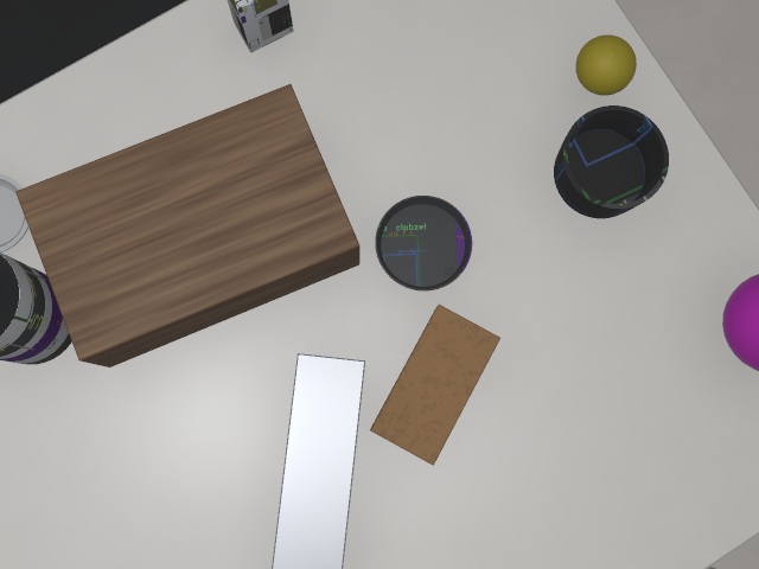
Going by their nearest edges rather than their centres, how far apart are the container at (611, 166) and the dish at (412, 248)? 67 mm.
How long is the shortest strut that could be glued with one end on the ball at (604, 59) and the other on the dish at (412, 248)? 121 mm.
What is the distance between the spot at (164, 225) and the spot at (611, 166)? 298 mm.
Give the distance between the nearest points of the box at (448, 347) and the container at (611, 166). 103 mm.
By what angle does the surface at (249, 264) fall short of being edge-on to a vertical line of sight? 90°.
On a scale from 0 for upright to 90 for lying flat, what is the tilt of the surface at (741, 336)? 20°.
